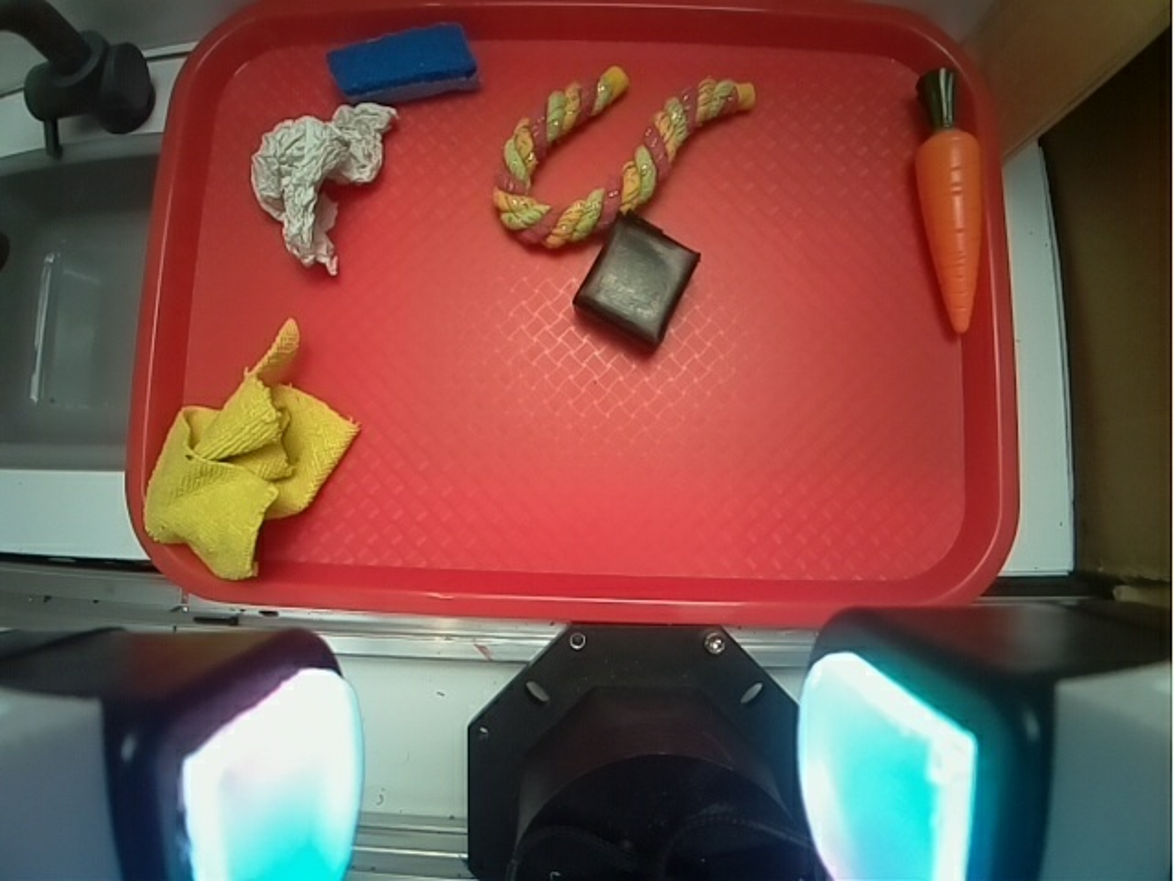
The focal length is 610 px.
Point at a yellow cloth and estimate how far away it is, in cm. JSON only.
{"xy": [241, 468], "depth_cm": 25.8}
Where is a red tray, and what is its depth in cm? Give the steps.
Pixel: (736, 479)
Opposite edges: (142, 313), (1011, 313)
Span in pixels = 1011 - 142 = 869 px
Physical span ≈ 41.0 cm
Depth = focal length * physical span / span in pixels = 610 * 41.0 / 869 = 28.8 cm
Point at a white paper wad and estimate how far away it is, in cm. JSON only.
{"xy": [314, 162], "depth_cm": 27.0}
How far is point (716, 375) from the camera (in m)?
0.283
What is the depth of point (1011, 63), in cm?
26.0
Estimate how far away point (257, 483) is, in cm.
25.7
